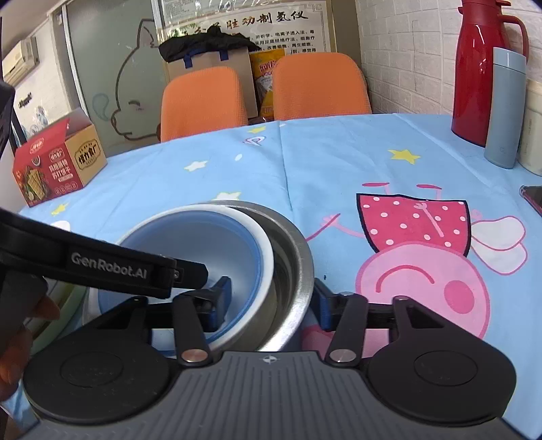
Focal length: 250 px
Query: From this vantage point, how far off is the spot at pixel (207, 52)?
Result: About 963 millimetres
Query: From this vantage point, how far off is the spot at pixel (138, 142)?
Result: About 1451 millimetres
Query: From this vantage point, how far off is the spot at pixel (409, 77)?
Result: About 678 millimetres
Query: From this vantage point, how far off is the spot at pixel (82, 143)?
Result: About 404 millimetres
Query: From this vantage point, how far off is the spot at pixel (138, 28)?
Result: About 994 millimetres
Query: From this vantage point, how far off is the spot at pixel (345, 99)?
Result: About 828 millimetres
